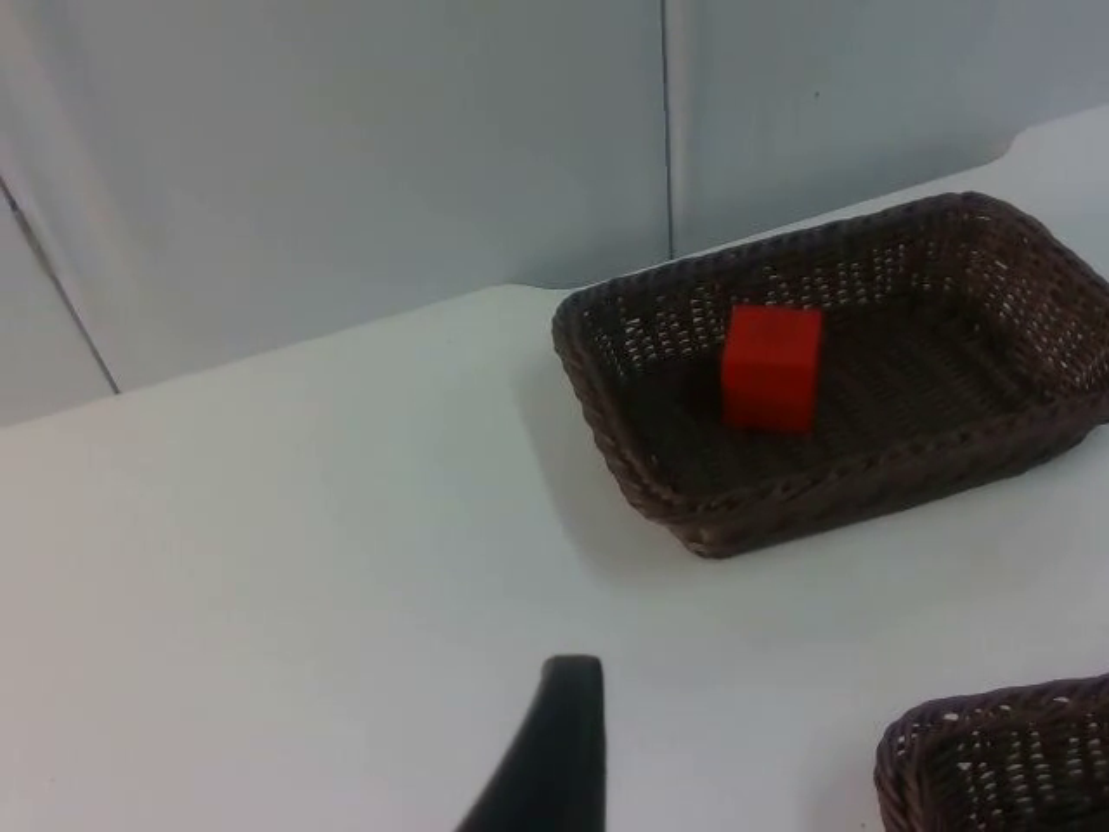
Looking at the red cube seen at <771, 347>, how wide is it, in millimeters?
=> Somewhere near 48 mm.
